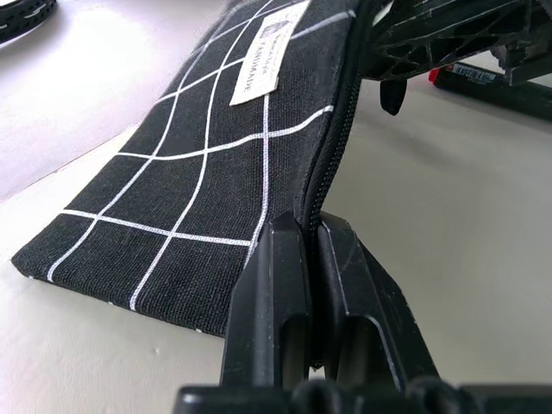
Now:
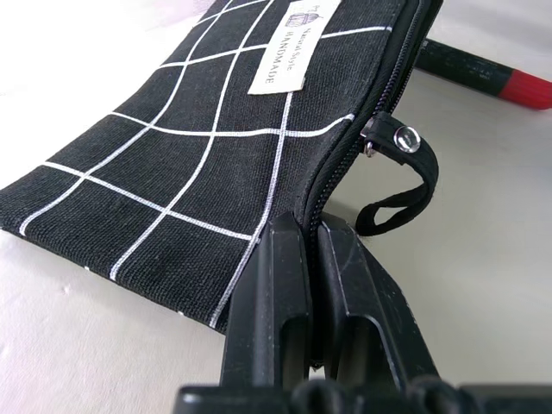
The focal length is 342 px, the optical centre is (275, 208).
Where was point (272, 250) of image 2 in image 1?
on the gripper
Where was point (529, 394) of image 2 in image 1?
on the gripper
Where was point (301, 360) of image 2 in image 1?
on the gripper
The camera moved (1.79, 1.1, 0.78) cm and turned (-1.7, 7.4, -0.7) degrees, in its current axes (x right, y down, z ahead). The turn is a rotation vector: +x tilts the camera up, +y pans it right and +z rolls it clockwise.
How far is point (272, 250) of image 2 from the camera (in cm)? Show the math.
Match in image 1: it moves with the camera, so can't triangulate
Depth by eye ≈ 7.2 cm
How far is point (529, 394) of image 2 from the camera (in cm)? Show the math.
Match in image 1: it moves with the camera, so can't triangulate
Depth by eye ≈ 4.0 cm
